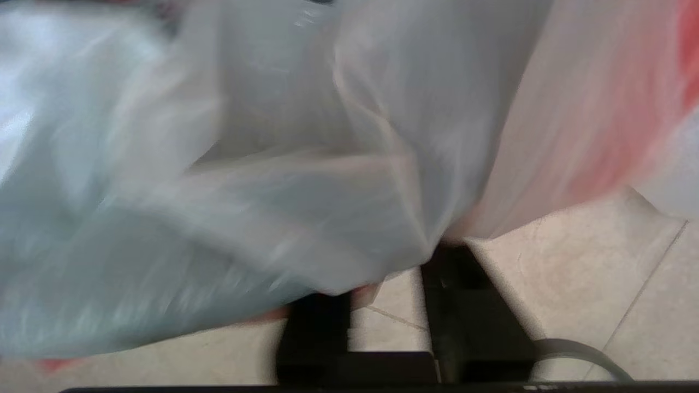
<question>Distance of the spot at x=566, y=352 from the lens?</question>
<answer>40 cm.</answer>
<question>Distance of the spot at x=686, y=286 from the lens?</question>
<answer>40 cm.</answer>
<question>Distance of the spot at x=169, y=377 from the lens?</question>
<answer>38 cm.</answer>
